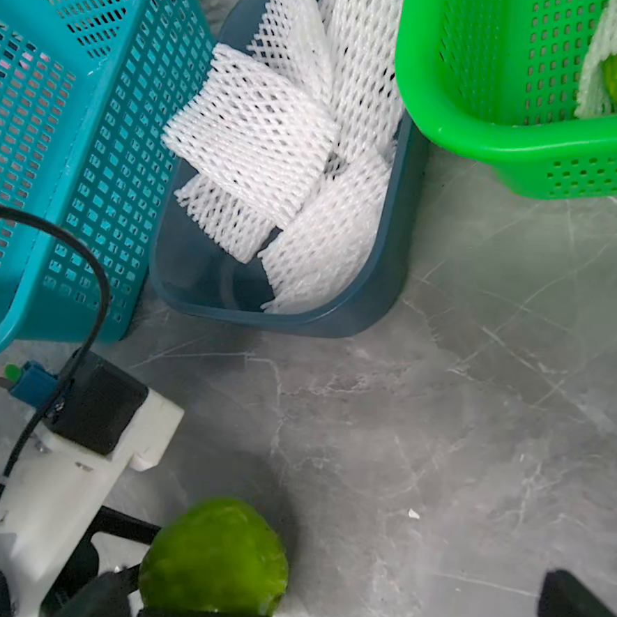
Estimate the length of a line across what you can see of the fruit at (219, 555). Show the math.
Real size ≈ 6.6 cm
Endpoints: (148, 551), (286, 559)
Apparent size = √((286 - 148)² + (559 - 551)²) = 138 px
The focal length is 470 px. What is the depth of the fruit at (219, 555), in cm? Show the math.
Distance from the camera = focal length × real size / apparent size = 470 × 6.6 / 138 = 22.5 cm
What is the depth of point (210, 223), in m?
0.324
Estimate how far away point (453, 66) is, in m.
0.240
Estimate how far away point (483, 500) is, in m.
0.240
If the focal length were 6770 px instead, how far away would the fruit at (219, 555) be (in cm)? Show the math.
Distance from the camera = focal length × real size / apparent size = 6770 × 6.6 / 138 = 323.8 cm
